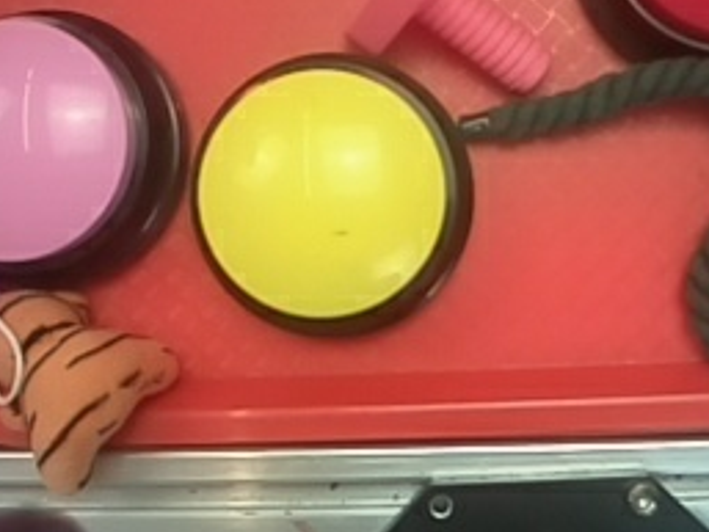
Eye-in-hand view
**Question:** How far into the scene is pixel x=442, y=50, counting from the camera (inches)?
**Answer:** Its depth is about 11 in.

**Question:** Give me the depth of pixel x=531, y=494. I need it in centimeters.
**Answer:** It's roughly 27 cm from the lens.

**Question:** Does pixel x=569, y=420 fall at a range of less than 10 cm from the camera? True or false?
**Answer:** false

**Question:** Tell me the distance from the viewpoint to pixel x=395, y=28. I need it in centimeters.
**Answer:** Pixel x=395, y=28 sits about 26 cm away.

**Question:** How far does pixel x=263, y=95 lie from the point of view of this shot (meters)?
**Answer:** Looks like 0.26 m.

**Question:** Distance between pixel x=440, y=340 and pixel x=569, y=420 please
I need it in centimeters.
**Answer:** 5 cm

